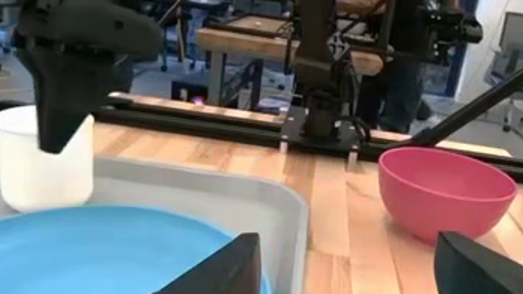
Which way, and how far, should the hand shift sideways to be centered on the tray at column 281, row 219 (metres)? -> left by 0.041
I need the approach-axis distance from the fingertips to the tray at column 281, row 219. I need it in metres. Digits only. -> 0.387
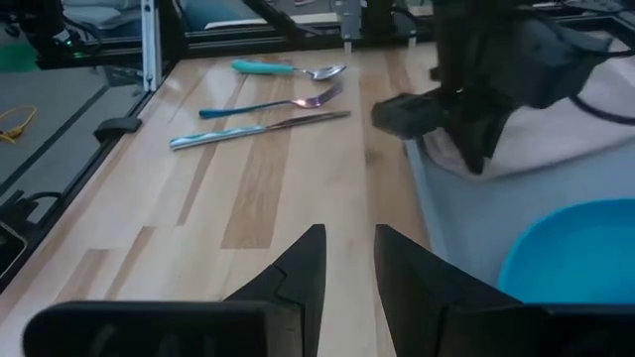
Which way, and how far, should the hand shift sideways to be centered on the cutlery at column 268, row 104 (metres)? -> left by 0.081
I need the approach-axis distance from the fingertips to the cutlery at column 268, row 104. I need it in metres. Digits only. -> 0.360
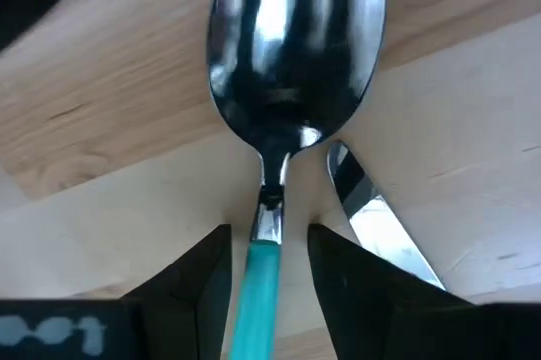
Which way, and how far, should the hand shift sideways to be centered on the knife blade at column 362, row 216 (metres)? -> right by 0.027
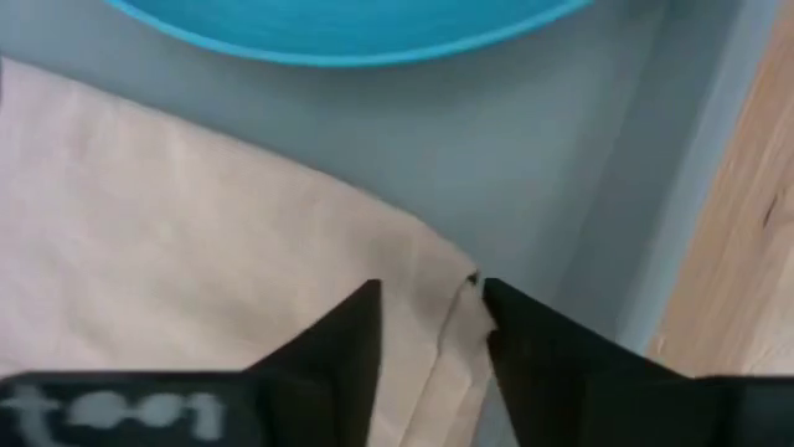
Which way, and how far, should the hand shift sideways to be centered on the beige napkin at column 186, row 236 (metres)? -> left by 0.080
